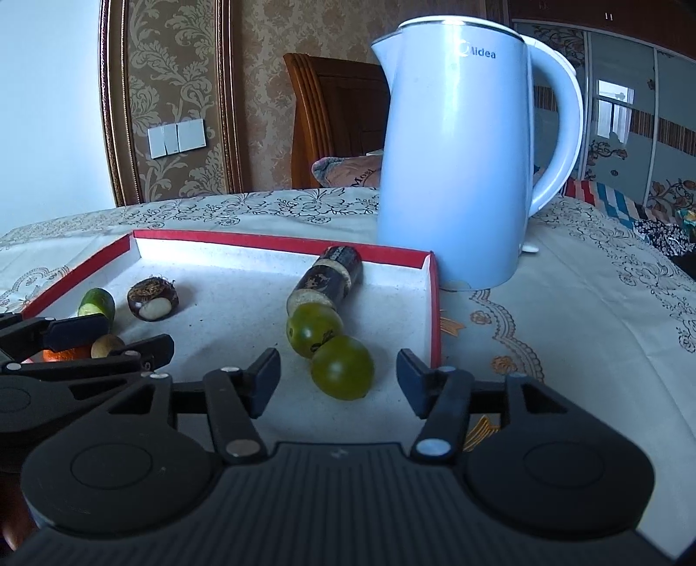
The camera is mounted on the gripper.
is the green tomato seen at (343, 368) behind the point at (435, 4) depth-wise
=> no
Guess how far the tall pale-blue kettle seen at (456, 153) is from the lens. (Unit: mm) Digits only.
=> 230
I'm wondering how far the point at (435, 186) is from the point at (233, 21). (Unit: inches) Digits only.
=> 39.2
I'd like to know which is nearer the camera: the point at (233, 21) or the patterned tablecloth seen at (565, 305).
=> patterned tablecloth seen at (565, 305)
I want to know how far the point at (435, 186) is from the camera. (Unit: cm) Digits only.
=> 24.7
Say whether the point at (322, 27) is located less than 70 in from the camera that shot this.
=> yes
